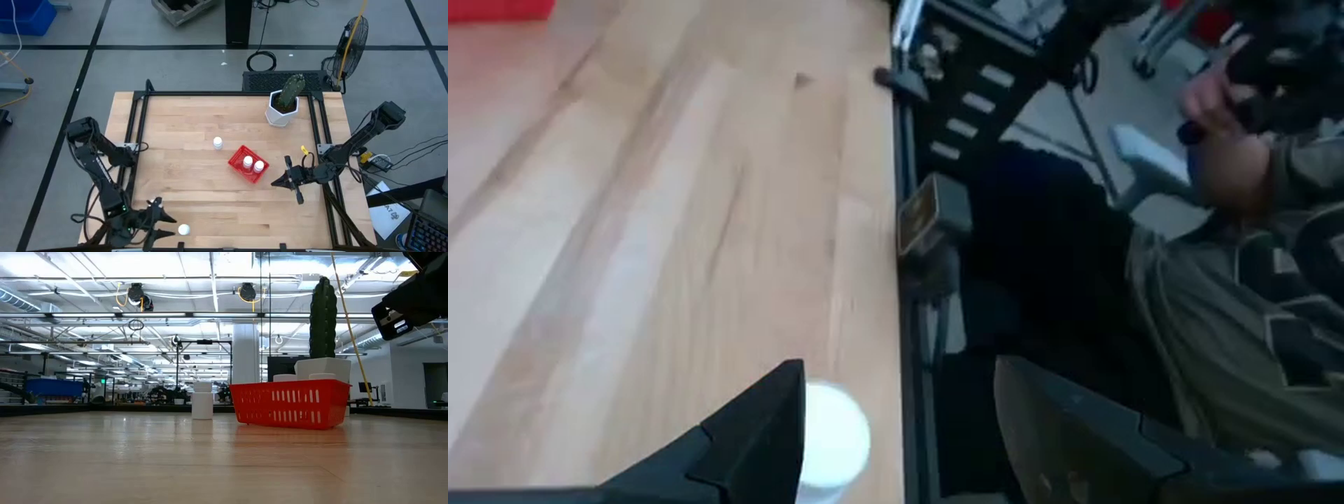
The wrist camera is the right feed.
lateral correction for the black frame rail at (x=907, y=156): right
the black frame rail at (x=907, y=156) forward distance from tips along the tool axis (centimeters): 35
